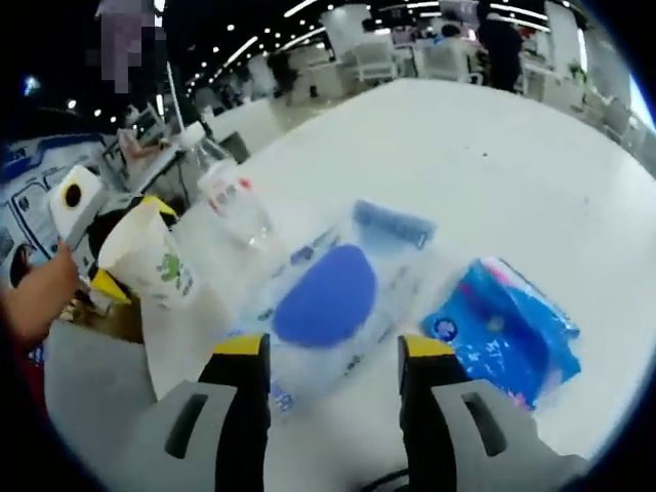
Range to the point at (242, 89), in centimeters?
approximately 378.6 cm
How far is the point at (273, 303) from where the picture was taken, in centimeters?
approximately 20.6 cm
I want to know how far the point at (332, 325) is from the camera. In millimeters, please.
approximately 170 mm
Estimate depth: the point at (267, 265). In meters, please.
approximately 0.254 m
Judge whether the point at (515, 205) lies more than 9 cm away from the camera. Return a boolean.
true
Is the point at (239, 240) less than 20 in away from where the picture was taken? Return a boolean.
true
